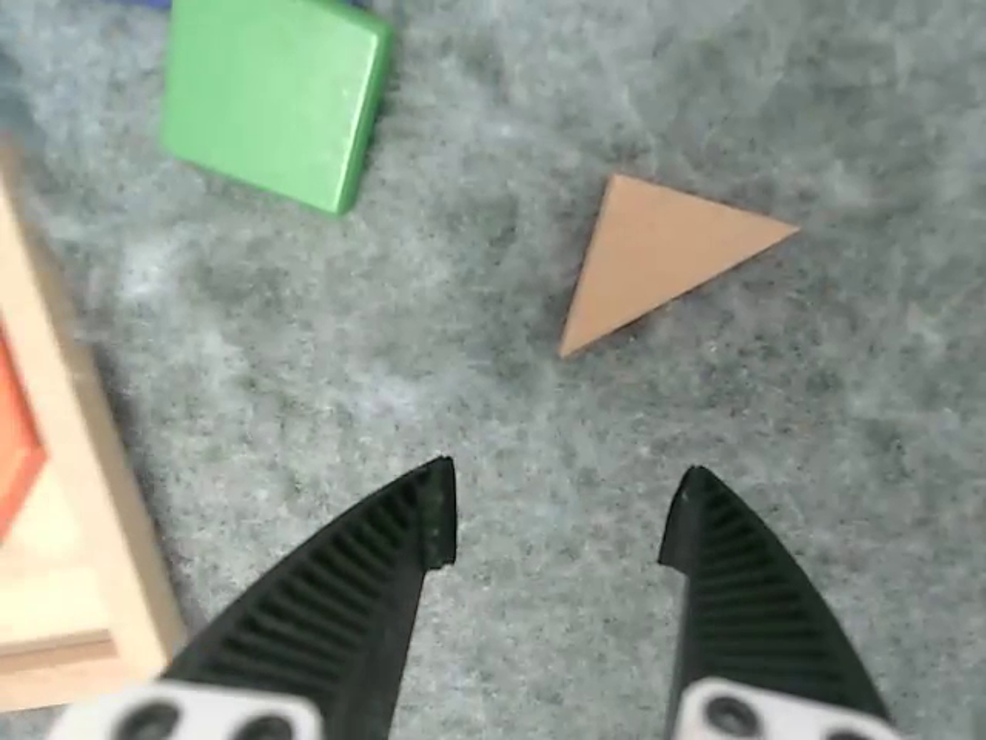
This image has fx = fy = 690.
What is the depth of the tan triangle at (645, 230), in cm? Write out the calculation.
Actual size ≈ 2.5 cm
Opposite edges: (616, 175), (680, 294)
Size in the image = sqrt((680 - 616)^2 + (294 - 175)^2) = 135 px
Distance = focal length * actual size / size in the image = 690 * 2.5 / 135 = 12.8 cm
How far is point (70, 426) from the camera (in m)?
0.14
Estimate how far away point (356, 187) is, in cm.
13.4
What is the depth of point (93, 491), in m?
0.14
